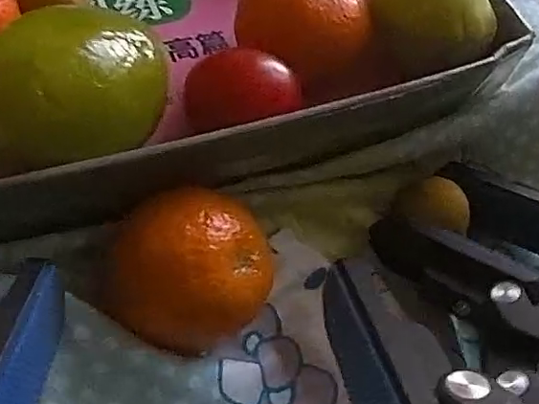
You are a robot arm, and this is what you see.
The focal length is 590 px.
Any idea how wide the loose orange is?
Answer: The loose orange: about 37 mm.
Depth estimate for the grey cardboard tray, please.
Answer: Around 127 mm.
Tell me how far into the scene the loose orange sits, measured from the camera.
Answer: 122 mm or so.
